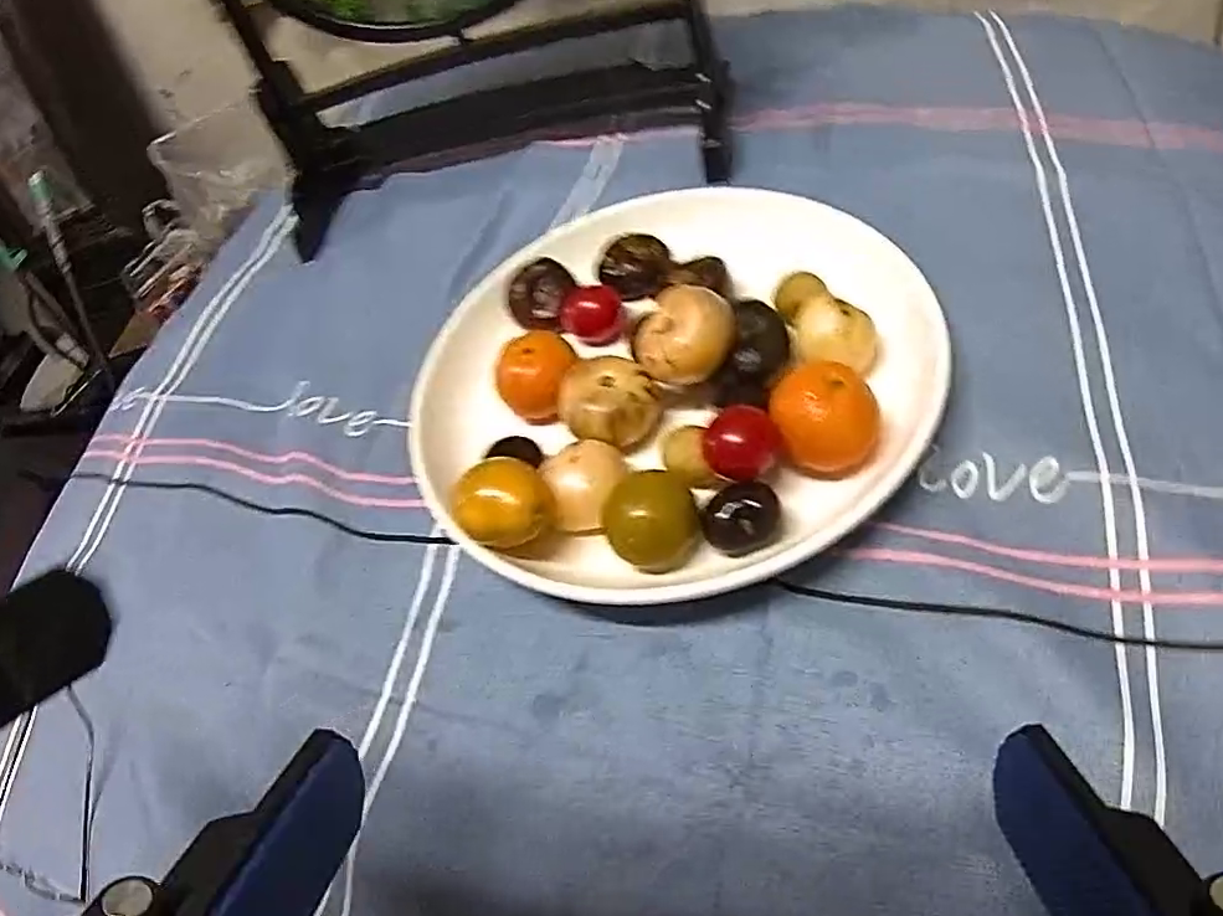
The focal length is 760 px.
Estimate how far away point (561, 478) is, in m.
0.318
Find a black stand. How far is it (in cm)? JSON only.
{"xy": [337, 159], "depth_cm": 55.0}
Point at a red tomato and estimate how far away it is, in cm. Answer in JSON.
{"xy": [738, 444], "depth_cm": 29.6}
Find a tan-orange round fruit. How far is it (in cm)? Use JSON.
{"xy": [820, 405], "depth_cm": 29.7}
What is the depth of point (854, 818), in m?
0.252
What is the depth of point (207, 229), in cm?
107.4
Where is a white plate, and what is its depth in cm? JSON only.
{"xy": [765, 237], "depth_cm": 39.7}
